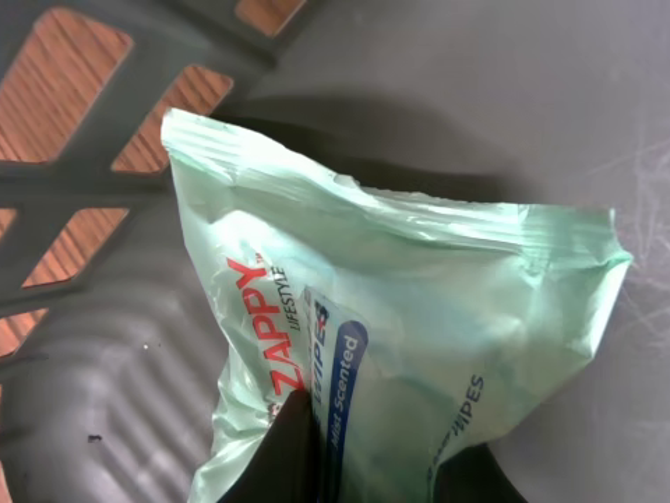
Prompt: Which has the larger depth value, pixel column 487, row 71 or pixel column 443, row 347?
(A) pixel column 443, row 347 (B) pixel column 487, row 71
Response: (B) pixel column 487, row 71

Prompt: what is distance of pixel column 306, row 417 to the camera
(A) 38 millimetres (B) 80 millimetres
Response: (B) 80 millimetres

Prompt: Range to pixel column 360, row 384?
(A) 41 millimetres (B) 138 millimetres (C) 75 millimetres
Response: (C) 75 millimetres

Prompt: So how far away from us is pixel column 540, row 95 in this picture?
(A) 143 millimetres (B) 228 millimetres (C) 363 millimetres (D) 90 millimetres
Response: (D) 90 millimetres

